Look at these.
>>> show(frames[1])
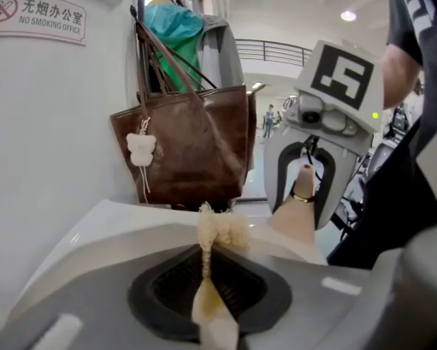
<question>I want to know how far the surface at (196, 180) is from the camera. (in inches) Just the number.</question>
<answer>13.1</answer>
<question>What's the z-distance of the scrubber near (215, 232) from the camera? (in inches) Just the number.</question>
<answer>4.4</answer>
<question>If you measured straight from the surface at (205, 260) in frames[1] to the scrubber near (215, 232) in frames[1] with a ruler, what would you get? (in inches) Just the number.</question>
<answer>1.1</answer>
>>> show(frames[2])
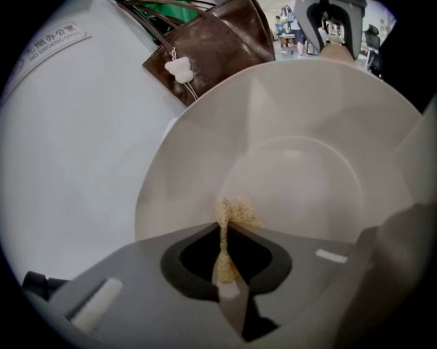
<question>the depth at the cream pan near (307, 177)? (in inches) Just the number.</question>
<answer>4.4</answer>
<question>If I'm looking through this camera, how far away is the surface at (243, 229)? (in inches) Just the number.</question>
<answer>3.5</answer>
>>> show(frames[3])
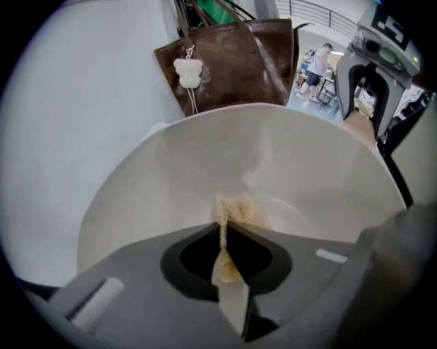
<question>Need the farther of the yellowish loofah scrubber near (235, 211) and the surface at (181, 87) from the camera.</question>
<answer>surface at (181, 87)</answer>
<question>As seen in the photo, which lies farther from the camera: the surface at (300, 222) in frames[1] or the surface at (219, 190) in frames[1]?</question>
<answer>surface at (219, 190) in frames[1]</answer>
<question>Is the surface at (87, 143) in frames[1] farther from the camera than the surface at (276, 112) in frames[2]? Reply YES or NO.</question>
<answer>YES</answer>
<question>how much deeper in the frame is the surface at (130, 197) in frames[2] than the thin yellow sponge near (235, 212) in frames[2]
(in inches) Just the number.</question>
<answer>2.0</answer>
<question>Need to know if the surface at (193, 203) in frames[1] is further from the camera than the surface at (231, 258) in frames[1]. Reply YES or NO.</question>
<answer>YES</answer>
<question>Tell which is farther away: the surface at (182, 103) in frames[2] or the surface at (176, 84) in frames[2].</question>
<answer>surface at (182, 103) in frames[2]</answer>
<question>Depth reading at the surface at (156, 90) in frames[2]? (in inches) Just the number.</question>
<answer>9.0</answer>
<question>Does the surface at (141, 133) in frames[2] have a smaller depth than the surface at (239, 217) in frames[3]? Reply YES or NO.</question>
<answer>NO</answer>
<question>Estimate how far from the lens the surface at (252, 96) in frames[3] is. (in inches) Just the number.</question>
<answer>8.9</answer>
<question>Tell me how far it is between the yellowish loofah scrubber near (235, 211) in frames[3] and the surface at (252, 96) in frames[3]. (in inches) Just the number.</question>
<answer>11.1</answer>
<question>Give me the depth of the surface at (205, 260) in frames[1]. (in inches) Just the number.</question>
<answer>3.8</answer>
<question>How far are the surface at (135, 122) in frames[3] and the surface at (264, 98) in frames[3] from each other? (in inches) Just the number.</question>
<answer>12.7</answer>
